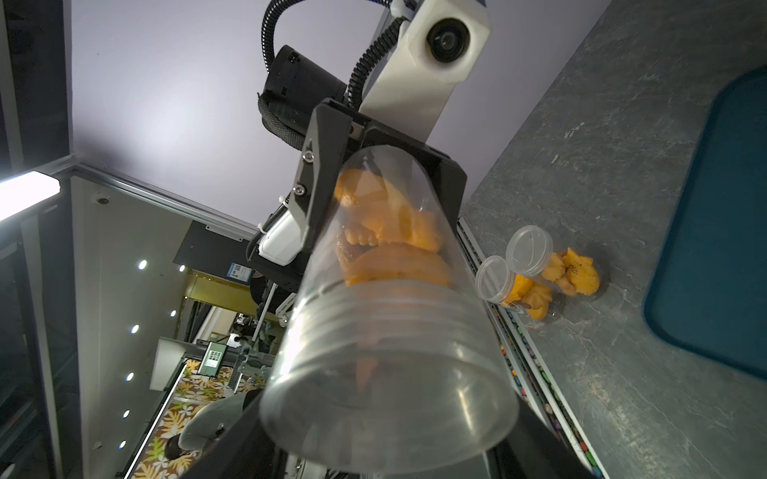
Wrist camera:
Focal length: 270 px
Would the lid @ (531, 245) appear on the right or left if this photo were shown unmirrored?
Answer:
right
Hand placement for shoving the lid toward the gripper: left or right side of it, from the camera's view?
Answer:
right
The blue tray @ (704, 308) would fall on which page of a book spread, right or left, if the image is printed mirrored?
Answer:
left
